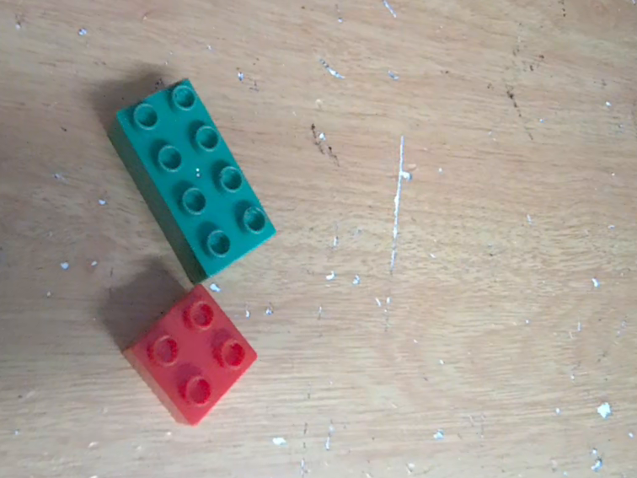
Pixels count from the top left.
Of the surface at x=436, y=410 and the surface at x=523, y=18, the camera is closer to the surface at x=436, y=410.
Of the surface at x=54, y=0 and the surface at x=393, y=475, the one farther from the camera is the surface at x=393, y=475.
A straight line from the surface at x=54, y=0 to the surface at x=393, y=475 would be 220 mm long.
The surface at x=146, y=190 has a depth from the camera of 201 mm.
